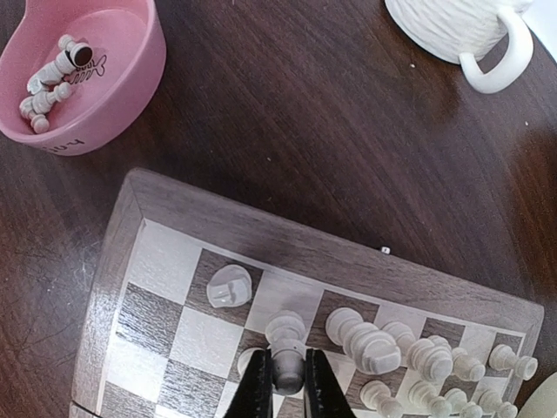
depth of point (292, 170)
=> 168 millimeters, roughly.
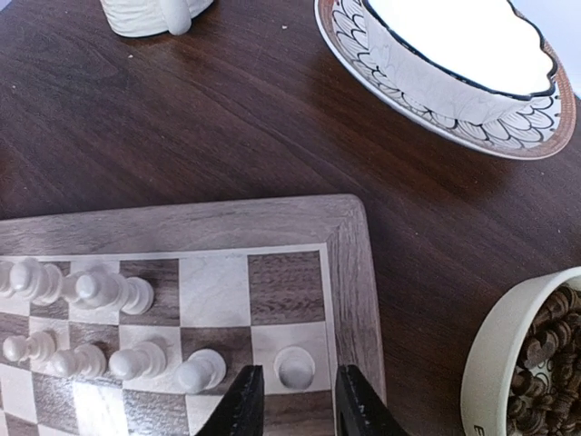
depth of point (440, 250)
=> 157 millimeters, roughly.
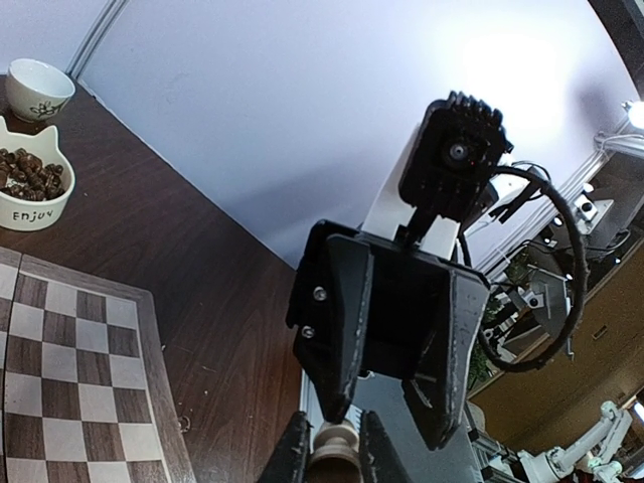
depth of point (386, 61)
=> 572 millimeters, roughly.
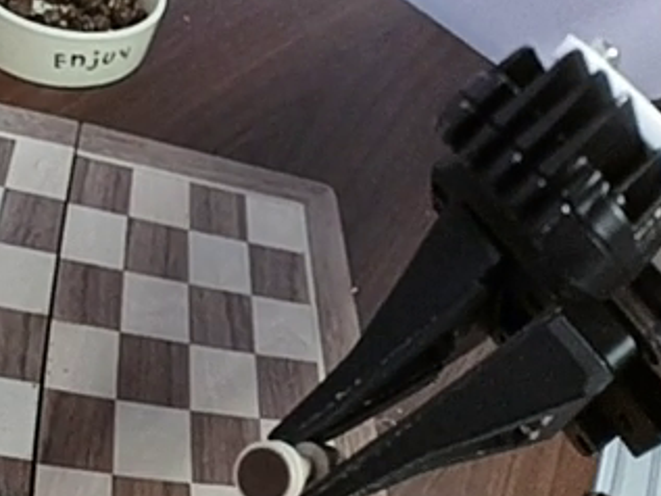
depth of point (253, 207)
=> 351 millimeters, roughly.
